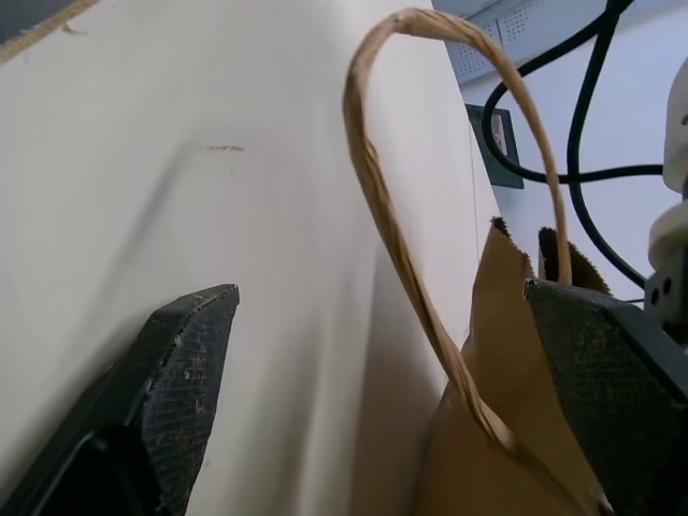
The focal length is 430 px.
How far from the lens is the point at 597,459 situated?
0.074 metres

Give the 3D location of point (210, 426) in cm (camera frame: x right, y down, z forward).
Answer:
(-2.5, 3.2, 8.1)

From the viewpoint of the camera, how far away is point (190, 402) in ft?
0.240

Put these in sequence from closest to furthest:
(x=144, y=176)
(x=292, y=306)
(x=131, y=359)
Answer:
(x=131, y=359) < (x=144, y=176) < (x=292, y=306)

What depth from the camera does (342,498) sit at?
0.148m

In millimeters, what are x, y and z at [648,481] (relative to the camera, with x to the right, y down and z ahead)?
(47, 34, 64)

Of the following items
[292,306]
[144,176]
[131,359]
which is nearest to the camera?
[131,359]

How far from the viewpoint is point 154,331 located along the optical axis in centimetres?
7.1

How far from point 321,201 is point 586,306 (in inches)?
4.72

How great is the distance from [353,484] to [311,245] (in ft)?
0.297

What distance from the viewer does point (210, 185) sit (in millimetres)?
121

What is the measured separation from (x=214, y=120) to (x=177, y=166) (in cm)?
2.6

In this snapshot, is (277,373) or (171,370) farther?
(277,373)

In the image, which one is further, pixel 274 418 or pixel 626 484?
pixel 274 418

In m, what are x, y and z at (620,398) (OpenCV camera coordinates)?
(0.046, 0.023, 0.069)

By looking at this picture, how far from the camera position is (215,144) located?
0.128m

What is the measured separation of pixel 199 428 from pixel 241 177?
8.1 centimetres

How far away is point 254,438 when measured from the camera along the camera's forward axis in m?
0.116

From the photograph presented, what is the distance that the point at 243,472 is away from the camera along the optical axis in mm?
109

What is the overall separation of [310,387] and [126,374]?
0.090 metres

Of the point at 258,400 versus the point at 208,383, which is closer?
the point at 208,383

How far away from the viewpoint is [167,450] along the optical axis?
0.064 meters
